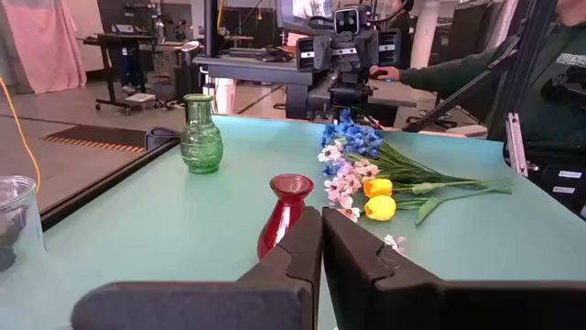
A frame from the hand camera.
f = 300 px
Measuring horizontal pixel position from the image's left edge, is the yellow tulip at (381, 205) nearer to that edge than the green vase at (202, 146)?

no

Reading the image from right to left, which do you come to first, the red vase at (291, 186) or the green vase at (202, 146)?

the red vase

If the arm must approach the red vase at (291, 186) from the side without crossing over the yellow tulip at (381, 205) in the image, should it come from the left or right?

left

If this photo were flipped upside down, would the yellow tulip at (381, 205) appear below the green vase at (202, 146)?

no

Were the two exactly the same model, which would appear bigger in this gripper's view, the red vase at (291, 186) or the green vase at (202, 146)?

the red vase

